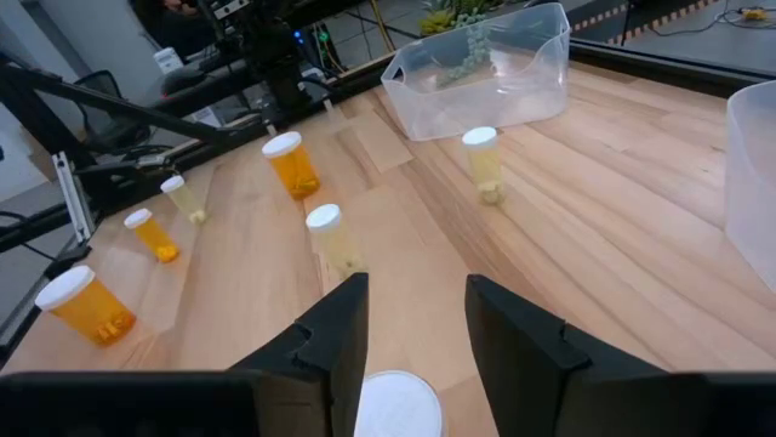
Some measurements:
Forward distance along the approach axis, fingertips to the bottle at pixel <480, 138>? 206 mm
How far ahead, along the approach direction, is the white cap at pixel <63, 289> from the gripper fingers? 190 mm
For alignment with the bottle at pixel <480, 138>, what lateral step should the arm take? right by 62 mm
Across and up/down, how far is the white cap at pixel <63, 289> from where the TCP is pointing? left by 282 mm; down by 114 mm
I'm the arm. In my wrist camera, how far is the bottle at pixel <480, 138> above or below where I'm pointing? up by 8 mm
